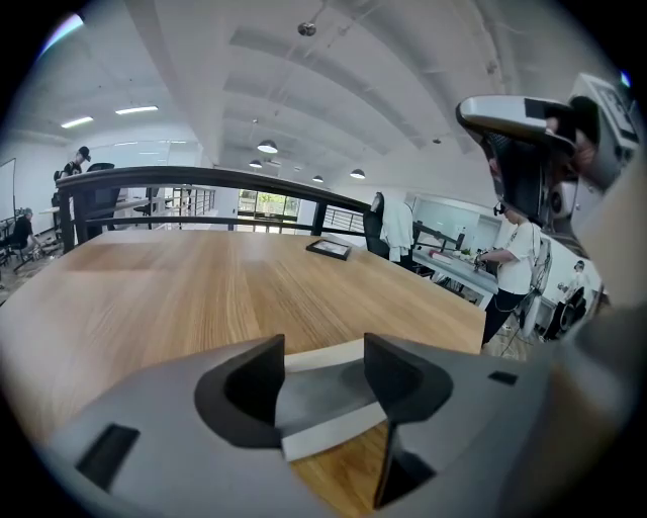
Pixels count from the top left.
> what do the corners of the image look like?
dark and rounded off, fisheye style
> From where this photo was taken, how far away is the dark railing at pixel <202, 182>, in metres? Digits only.
0.54
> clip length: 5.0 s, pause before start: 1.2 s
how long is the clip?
the clip is 5.0 s long.
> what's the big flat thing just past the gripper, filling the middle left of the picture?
it's a light brown table top with a wood grain look.
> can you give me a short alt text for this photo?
a wide fisheye view from a gripper over a wooden table, with people working in a bright, open white room behind it.
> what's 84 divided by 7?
12
